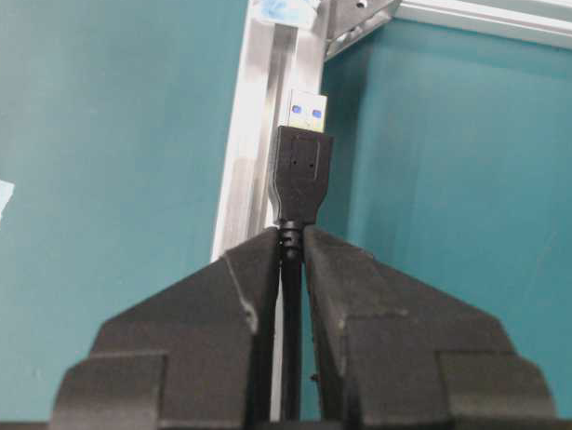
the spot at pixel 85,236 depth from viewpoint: 21.7 cm.
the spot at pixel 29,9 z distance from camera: 23.5 cm.
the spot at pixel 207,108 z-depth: 23.5 cm.
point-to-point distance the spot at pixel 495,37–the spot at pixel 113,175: 16.6 cm.
